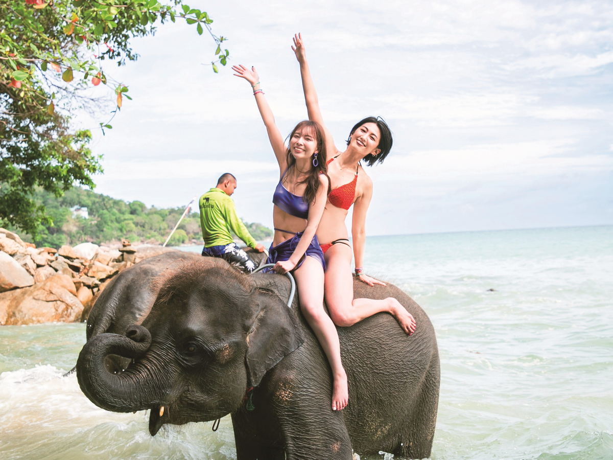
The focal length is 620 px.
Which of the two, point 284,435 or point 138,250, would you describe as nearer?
point 284,435

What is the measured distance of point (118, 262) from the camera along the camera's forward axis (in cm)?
1473

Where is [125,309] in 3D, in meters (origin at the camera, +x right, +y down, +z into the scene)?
(-1.36, 0.59, 4.66)

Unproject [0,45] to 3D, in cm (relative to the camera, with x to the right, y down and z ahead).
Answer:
(-310, -187, 631)

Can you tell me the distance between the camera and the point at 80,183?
16.2 metres

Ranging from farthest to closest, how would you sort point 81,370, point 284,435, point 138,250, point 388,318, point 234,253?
point 138,250 > point 234,253 > point 388,318 > point 284,435 > point 81,370

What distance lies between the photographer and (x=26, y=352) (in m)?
8.58

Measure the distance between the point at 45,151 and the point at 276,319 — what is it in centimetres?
1375

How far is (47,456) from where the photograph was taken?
15.2 feet

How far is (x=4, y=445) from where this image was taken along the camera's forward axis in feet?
15.9

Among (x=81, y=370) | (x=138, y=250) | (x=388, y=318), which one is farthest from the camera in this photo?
(x=138, y=250)

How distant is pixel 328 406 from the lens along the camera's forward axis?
10.7 ft

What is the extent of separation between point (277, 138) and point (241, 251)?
2523 millimetres

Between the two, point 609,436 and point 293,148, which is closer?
point 293,148

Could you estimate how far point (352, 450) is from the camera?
356 cm

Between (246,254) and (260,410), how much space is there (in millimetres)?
3102

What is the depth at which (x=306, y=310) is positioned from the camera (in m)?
3.29

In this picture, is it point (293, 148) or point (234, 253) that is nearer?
point (293, 148)

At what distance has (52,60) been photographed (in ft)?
19.6

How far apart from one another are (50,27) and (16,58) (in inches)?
335

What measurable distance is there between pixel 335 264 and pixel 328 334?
1.60 ft

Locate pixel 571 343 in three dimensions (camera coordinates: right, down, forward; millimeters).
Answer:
(4272, 1821, 10023)

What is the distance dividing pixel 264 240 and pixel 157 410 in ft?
207
